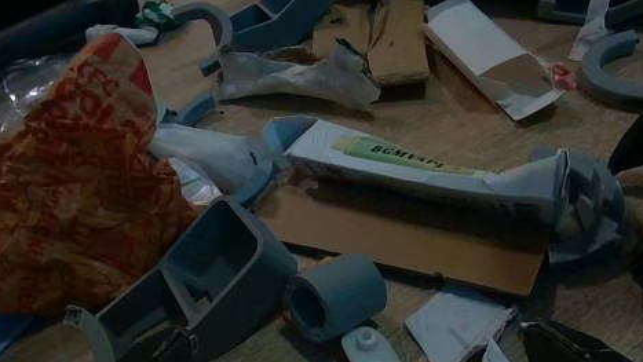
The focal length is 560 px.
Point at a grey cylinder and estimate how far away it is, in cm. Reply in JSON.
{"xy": [333, 296], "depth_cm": 21.1}
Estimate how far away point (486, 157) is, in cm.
29.0
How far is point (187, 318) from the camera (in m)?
0.23
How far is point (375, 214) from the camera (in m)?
0.27
